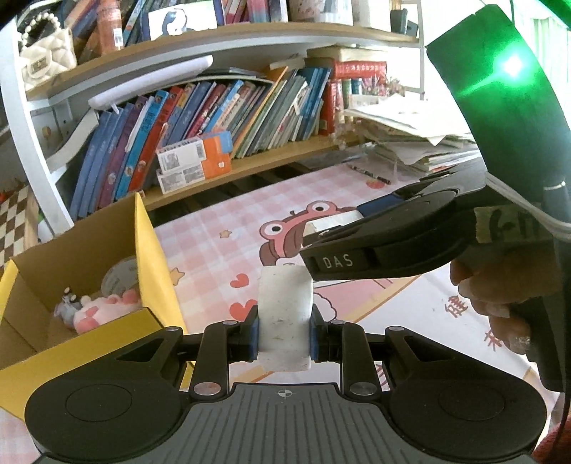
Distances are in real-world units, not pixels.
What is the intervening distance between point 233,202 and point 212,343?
0.42 m

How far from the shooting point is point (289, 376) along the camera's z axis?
0.22m

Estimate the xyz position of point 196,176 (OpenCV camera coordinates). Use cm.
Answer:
(-17.1, -13.2, 47.3)

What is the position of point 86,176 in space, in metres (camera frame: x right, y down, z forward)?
(-0.392, -0.137, 0.402)

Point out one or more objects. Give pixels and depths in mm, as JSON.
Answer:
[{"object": "upright block", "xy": [284, 318], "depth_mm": 119}, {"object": "pink plush toy", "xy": [104, 312], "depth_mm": 203}]

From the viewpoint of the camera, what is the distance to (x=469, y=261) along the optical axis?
98 millimetres

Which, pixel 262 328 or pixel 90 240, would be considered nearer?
pixel 262 328

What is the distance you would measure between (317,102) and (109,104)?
457 millimetres

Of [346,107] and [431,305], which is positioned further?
[346,107]

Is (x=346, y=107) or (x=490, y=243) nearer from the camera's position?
(x=490, y=243)

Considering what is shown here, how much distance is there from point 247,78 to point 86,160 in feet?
1.18

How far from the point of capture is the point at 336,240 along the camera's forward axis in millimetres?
115

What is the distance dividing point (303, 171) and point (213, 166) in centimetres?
27.7

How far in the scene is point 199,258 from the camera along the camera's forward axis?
14.43 inches

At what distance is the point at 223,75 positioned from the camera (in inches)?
17.59

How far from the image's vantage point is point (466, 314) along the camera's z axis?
24.6 cm

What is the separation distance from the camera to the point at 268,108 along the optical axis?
52.5 cm

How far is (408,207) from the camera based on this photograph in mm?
104
